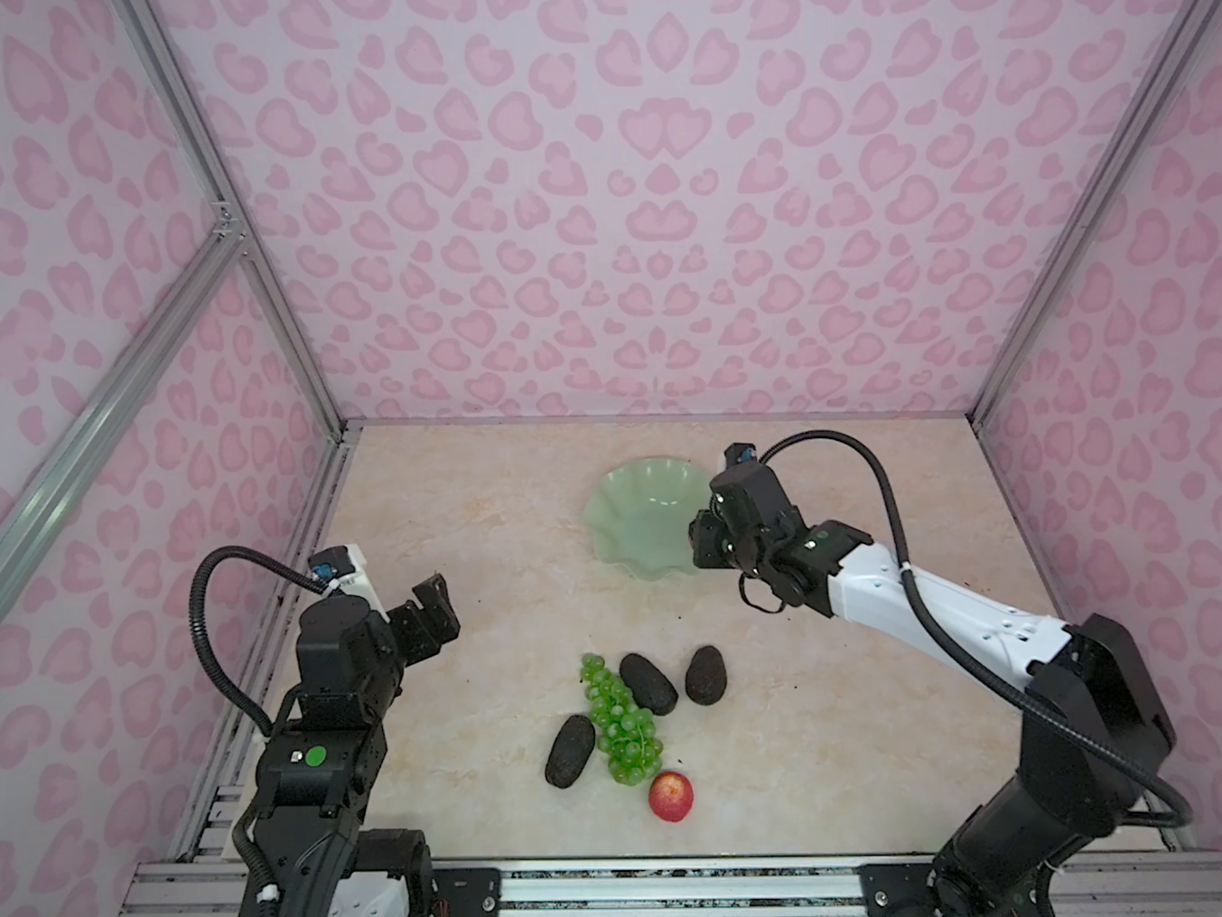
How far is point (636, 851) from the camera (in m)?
0.789
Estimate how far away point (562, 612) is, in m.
0.992
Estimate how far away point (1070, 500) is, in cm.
104.3
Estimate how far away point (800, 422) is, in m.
1.240
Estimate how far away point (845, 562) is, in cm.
60.0
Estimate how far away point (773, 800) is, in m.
0.822
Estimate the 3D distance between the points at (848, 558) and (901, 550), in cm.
4.5
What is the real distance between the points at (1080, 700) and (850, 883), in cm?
46.3
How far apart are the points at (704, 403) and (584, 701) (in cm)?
59.2
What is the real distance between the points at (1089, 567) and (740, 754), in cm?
60.9
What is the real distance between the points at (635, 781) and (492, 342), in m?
0.720
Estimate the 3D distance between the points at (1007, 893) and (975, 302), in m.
0.835
